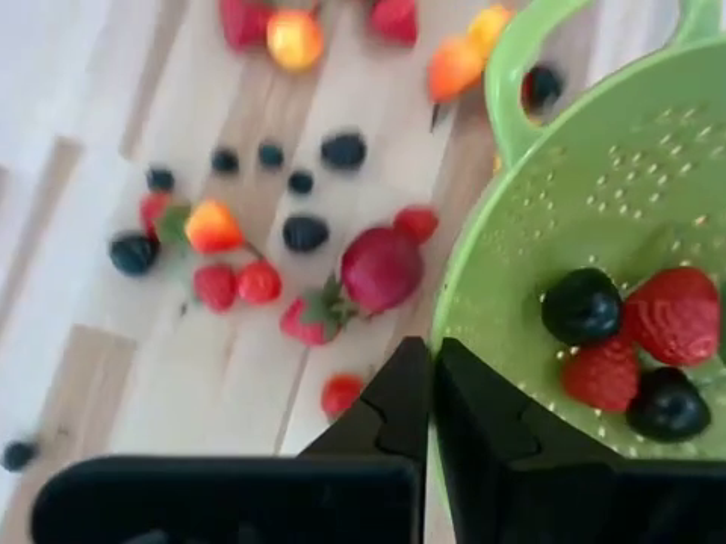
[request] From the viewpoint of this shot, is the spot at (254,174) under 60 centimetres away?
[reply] yes
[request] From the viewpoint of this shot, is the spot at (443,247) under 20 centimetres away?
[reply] no
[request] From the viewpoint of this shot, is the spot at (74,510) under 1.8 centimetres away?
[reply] no
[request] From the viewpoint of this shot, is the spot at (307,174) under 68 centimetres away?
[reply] yes
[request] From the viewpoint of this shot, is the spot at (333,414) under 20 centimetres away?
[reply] no
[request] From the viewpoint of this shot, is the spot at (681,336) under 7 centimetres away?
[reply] no
